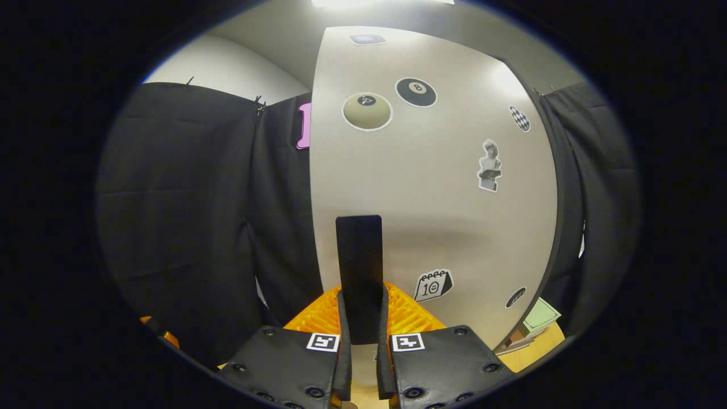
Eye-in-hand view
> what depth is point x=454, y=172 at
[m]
0.156 m
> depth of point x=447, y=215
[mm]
157 mm
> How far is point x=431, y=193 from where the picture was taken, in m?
0.157 m
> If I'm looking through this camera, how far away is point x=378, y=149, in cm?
15.9 cm
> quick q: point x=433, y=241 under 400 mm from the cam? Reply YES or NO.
YES
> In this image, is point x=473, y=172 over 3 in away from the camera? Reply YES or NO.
YES
